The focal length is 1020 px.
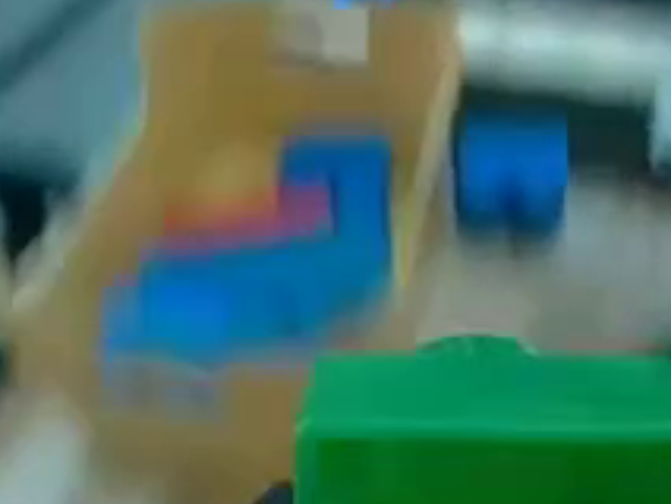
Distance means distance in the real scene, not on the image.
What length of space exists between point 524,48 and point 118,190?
12.89 inches

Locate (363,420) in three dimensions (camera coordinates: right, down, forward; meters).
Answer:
(0.002, 0.012, 0.074)

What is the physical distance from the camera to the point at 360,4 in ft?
1.88

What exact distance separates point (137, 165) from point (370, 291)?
0.520ft

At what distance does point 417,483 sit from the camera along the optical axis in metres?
0.07

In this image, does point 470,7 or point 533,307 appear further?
point 470,7

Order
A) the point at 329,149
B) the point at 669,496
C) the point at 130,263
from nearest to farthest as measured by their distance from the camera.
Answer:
the point at 669,496
the point at 130,263
the point at 329,149

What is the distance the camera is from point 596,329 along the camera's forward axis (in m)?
0.53

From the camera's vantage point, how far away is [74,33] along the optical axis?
8.594 ft

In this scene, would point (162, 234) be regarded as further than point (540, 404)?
Yes

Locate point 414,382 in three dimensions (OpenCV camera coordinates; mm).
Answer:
(6, 11, 82)

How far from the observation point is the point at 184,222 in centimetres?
58.2

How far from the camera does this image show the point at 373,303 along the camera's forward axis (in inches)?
18.18

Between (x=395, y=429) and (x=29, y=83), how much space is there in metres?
2.52

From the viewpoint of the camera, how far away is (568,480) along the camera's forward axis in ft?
0.23

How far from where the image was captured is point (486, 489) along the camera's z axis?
0.07 metres

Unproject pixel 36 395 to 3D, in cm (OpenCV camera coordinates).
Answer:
(-15.5, 7.5, 53.0)

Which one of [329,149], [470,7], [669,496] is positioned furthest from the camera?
[470,7]

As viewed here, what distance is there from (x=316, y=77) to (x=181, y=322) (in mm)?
204

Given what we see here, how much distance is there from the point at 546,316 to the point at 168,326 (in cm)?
20.6

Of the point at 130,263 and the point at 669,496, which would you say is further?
the point at 130,263

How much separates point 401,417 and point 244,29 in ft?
1.75

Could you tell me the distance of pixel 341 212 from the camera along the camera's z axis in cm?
53.0
